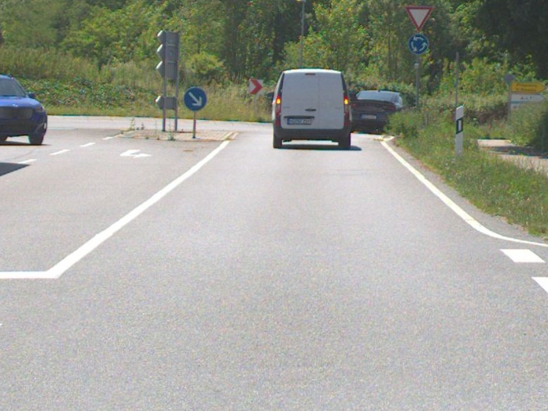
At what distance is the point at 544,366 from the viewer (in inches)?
485

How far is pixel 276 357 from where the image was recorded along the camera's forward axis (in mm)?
12546

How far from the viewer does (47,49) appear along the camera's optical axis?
7836cm

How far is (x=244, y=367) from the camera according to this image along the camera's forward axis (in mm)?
12314

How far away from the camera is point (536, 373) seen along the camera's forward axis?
1198cm

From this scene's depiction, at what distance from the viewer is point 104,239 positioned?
21.1 meters

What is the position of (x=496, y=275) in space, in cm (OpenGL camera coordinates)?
(169, -53, -1807)

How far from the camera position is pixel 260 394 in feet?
37.1

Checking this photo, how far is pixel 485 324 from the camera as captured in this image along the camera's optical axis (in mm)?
14303

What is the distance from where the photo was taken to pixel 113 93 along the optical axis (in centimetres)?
7703
